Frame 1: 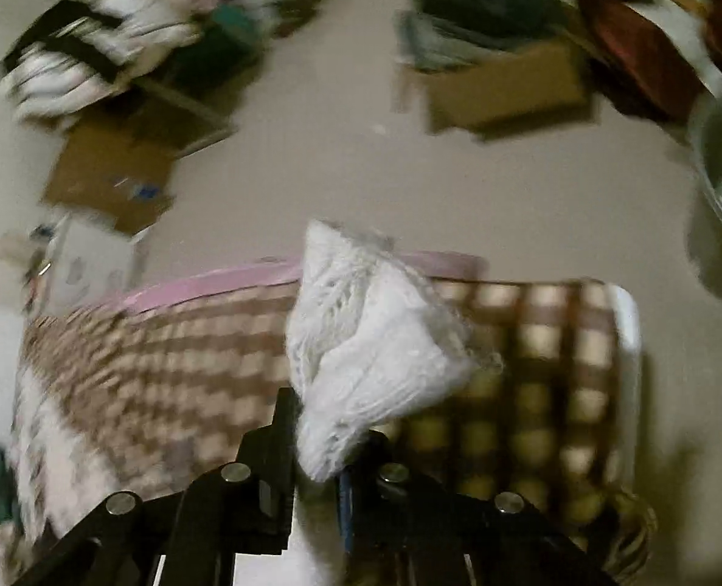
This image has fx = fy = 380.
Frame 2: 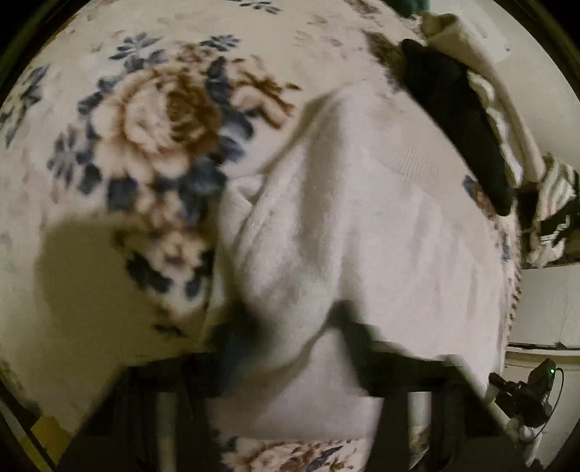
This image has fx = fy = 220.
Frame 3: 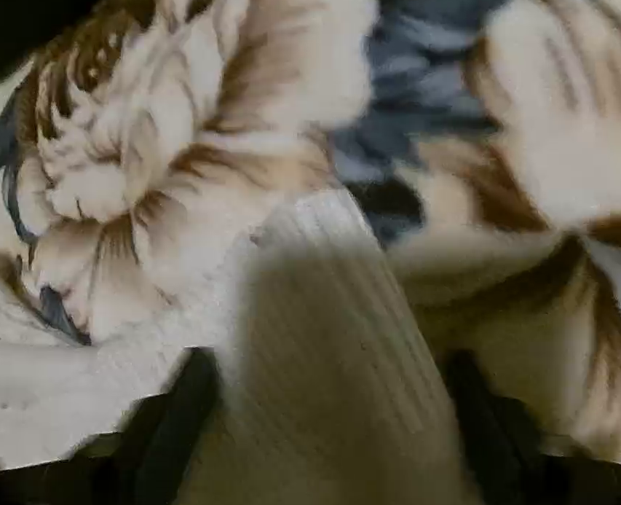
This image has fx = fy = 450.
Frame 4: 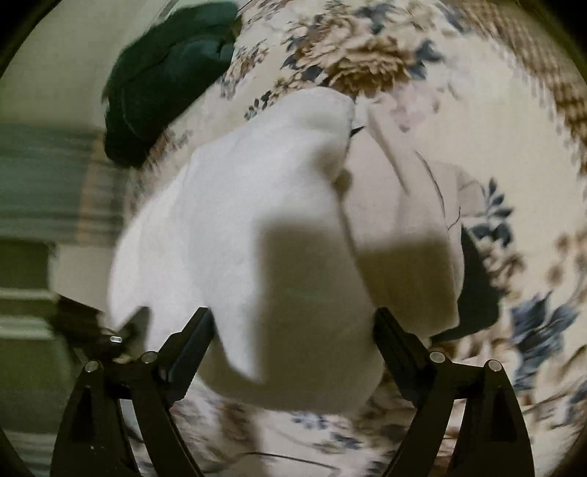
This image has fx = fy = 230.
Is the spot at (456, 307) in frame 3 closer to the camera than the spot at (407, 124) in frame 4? yes
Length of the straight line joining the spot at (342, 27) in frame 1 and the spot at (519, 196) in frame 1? around 99.3 centimetres
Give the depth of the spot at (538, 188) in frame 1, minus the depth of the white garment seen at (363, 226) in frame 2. 40.4 centimetres
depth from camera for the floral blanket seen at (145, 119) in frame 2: around 10.3 centimetres
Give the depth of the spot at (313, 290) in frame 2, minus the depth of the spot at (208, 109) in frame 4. -45.3 centimetres
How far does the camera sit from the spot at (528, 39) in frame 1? around 44.4 centimetres
